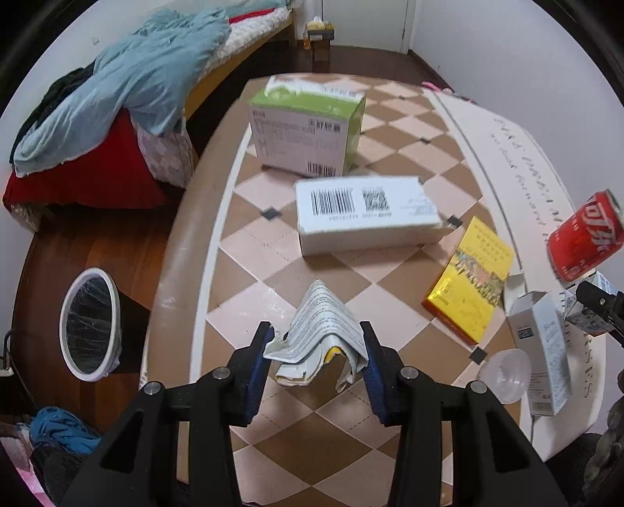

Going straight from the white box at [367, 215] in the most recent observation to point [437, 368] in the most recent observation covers 11.9 centimeters.
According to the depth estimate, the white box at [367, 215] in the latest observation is 15.3 centimeters from the camera.
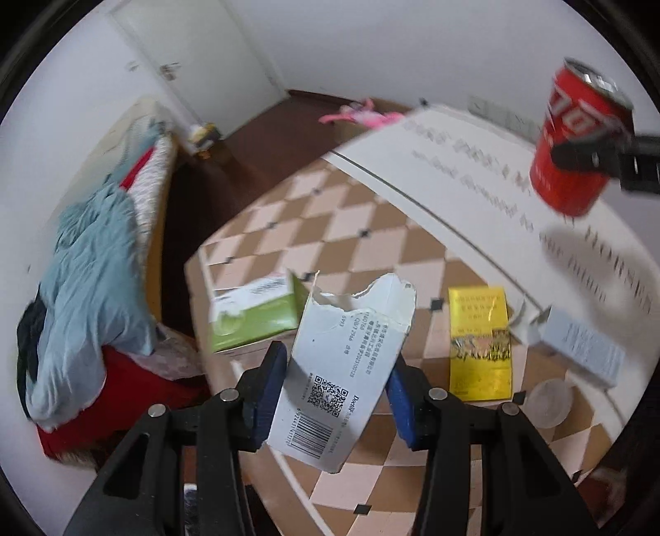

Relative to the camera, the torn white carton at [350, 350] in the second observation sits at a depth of 9.6 centimeters.
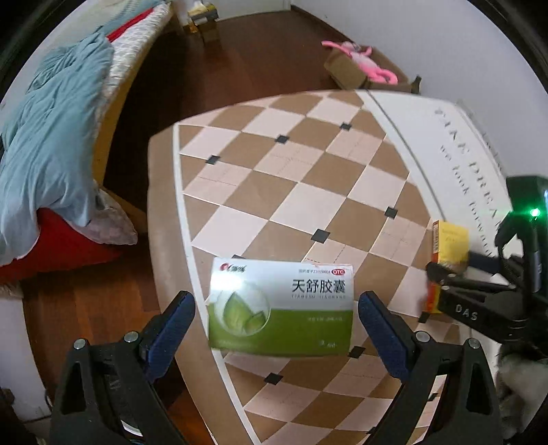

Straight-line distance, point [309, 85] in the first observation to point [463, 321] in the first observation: 22.5 centimeters.
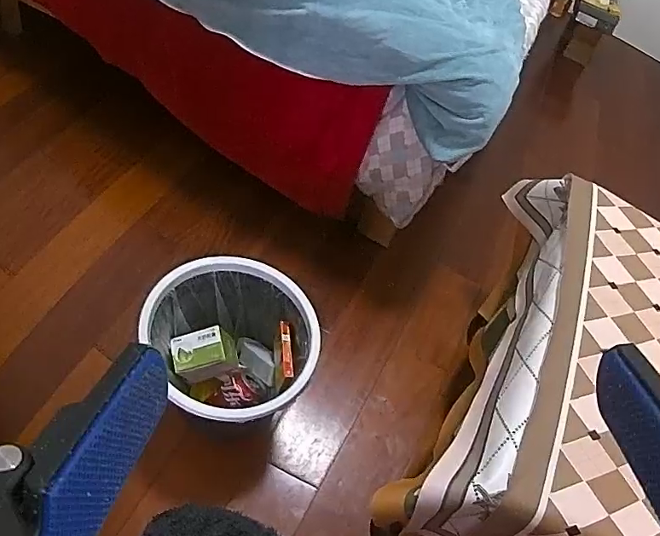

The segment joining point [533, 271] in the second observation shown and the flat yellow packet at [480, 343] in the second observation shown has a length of 10.2 centimeters.
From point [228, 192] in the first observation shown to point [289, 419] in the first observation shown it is 19.6 centimeters.
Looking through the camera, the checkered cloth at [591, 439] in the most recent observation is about 51.0 centimeters away.
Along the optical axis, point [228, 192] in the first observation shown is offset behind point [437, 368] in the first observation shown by 6.5 centimeters.
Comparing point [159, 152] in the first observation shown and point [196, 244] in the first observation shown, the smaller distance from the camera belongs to point [196, 244] in the first observation shown.
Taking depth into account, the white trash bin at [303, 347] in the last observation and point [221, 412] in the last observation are 15.9 centimeters apart.
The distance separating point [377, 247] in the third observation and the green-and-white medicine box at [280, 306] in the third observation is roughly 13.0 centimeters.
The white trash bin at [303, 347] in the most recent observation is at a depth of 73.8 centimeters.
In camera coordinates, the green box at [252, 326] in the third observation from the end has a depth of 19.5 centimeters.
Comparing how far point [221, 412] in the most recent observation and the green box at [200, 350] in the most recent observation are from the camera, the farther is the green box at [200, 350] in the most recent observation.
